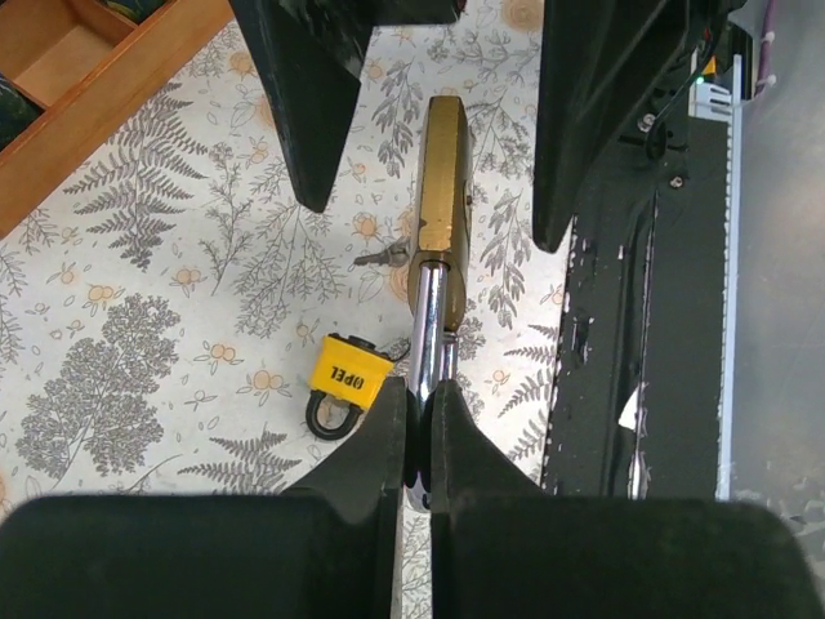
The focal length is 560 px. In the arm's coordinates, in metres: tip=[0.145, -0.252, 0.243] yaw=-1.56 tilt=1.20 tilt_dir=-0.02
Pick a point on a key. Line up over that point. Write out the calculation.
Key: at (393, 257)
Spot straight below the gripper: (400, 456)
Error right in the picture ≈ -0.007 m
Error up in the picture ≈ 0.141 m
Picture right, in the arm's axes = (cos(yaw), sin(yaw)) = (cos(-1.56), sin(-1.56)) = (0.011, -1.000)
Picture up, in the arm's axes = (-sin(yaw), cos(yaw)) = (1.000, 0.011)
Move = error right · picture right + error up · picture up = -0.007 · (0.011, -1.000) + 0.141 · (1.000, 0.011) = (0.141, 0.009) m
New position = tip + move = (0.145, -0.252) + (0.141, 0.009) = (0.286, -0.243) m
Distance to move = √(0.141² + 0.009²) = 0.141 m
Lined up before the move (within 0.02 m)? 0.141 ≥ 0.02, so no
